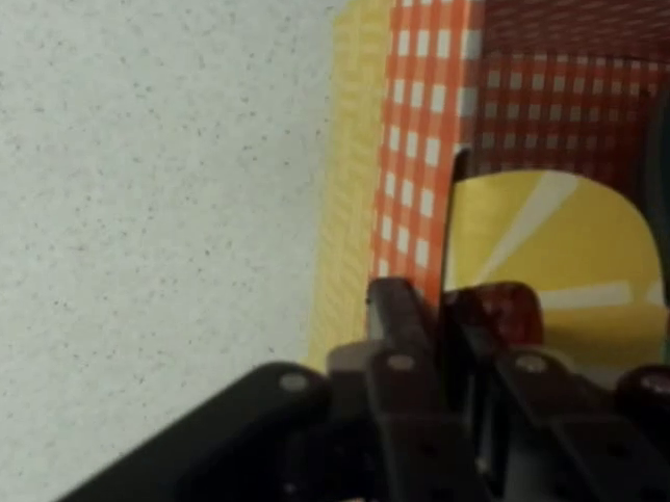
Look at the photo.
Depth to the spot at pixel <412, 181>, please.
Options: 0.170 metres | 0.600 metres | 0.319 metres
0.170 metres
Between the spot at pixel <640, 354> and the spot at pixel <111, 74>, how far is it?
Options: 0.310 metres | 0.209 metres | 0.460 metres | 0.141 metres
0.209 metres
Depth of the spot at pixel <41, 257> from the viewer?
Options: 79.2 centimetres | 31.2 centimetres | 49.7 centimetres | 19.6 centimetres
31.2 centimetres
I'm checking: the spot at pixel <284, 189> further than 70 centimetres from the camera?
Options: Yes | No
No
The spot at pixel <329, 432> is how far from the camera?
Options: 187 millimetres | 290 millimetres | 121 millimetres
121 millimetres
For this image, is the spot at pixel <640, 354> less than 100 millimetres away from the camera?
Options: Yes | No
No
